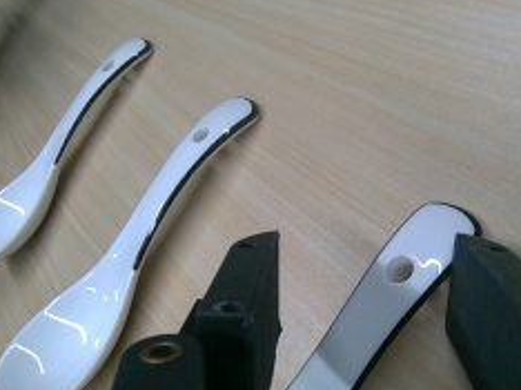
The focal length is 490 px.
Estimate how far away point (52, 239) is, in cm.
22.0
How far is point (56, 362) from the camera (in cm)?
16.2
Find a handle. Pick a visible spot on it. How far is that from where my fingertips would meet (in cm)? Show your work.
Where the fingertips would meet: at (355, 262), depth ≈ 11.2 cm
Handle: at (132, 50), depth ≈ 21.7 cm
Ahead = object depth - fingertip depth = 21.7 - 11.2 = 10.5 cm
Right of the fingertips ≈ -9.2 cm
Down from the fingertips ≈ -8.9 cm
Straight-line distance = √(ahead² + right² + down²) = √(10.5² + (-9.2)² + (-8.9)²) = 16.6 cm
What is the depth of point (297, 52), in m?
0.166
